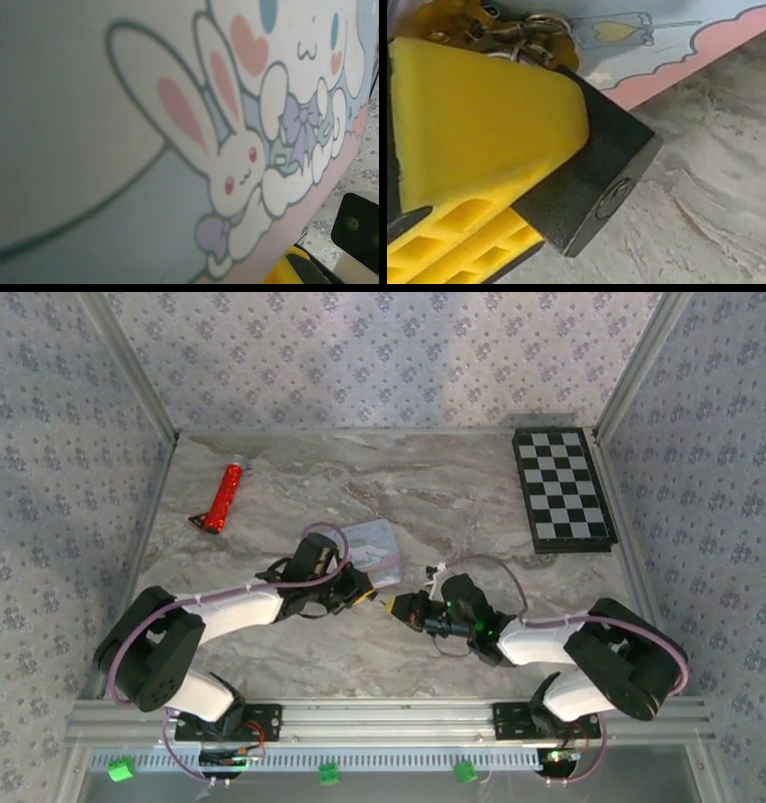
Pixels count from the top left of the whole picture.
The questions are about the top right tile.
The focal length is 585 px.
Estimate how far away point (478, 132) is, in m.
0.110
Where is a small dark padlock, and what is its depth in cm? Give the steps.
Location: (598, 173)
Edges: (534, 226), (618, 108)
Span in pixels = sqrt((618 - 534)^2 + (226 - 108)^2) = 145 px
Physical span: about 3.0 cm
Depth = focal length * physical span / span in pixels = 585 * 3.0 / 145 = 12.1 cm
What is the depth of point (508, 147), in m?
0.112
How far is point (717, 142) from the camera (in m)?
0.174
